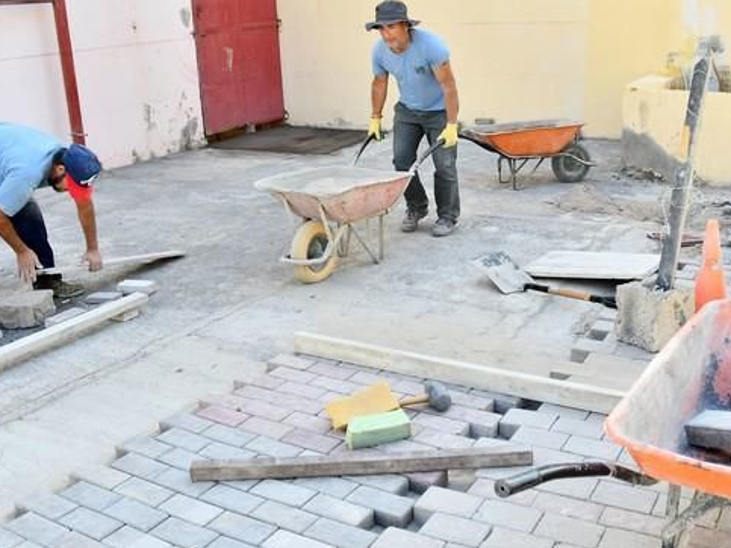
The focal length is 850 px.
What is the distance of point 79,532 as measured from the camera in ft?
9.59

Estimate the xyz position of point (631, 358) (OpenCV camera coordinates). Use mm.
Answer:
(1263, 399, 3958)

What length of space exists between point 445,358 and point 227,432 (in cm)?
122

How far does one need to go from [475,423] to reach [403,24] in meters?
3.11

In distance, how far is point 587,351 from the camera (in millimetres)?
4049

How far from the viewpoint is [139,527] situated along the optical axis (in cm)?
293

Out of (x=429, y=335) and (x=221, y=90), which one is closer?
(x=429, y=335)

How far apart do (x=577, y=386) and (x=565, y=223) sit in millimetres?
3163

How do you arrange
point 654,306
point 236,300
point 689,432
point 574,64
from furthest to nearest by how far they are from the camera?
point 574,64, point 236,300, point 654,306, point 689,432

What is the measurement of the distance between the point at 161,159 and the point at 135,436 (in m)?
6.44

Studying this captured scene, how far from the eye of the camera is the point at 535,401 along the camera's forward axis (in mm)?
3620

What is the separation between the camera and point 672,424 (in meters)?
2.56

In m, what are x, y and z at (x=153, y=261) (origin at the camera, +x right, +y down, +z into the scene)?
(-1.43, -0.09, 5.89)

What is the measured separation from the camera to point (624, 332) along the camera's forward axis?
13.4 ft

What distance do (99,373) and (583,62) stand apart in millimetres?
6785

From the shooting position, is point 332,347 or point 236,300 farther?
point 236,300

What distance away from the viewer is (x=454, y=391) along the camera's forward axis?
3.76 m

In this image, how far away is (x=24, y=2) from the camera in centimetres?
786

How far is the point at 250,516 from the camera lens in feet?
9.66

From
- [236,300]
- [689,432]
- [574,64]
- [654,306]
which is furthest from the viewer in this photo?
[574,64]

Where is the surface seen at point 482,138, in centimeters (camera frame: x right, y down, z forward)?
(99, -115, 712)

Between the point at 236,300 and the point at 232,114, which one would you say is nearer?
the point at 236,300

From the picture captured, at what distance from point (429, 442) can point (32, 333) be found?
102 inches
